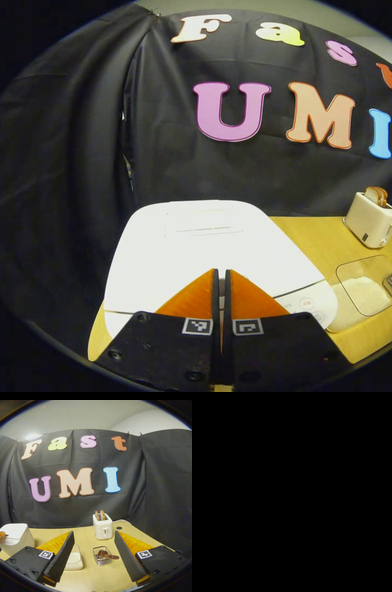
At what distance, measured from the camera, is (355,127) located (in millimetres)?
443

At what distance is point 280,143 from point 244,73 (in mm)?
350

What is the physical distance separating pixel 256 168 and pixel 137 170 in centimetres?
47.3

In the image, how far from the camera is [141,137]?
2.032 ft

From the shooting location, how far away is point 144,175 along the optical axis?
678 millimetres

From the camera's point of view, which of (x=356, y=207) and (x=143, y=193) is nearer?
(x=356, y=207)

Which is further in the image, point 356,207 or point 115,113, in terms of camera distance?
point 115,113

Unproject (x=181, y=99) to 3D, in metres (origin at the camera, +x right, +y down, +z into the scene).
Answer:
(-0.070, -0.426, 0.585)

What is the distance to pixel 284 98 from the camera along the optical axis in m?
0.49

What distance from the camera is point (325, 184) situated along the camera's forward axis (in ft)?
2.00

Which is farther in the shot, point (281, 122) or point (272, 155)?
point (272, 155)

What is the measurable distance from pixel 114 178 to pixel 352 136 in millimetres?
995

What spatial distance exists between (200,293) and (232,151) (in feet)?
2.01

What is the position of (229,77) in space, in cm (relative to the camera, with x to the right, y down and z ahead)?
(10.0, -51.4, 51.1)

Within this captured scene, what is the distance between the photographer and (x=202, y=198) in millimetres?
720

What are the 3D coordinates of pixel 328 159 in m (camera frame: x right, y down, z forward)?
(0.536, -0.177, 0.550)

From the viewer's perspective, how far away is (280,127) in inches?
21.56

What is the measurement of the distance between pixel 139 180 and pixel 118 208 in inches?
6.11

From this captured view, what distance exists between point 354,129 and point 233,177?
1.983 ft

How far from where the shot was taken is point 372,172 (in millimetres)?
471

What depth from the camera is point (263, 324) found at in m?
0.06
